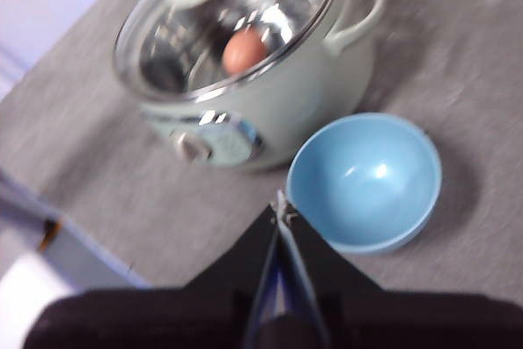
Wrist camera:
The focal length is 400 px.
How far does the hand need to go straight ahead to be even with the brown egg (centimetres)?
=> about 30.3 cm
can u tell if the brown egg is left or right of gripper
=> left
Up-down offset from the TCP line to the brown egg, per the wrist camera (centimetres)?
=> 0.7 cm up
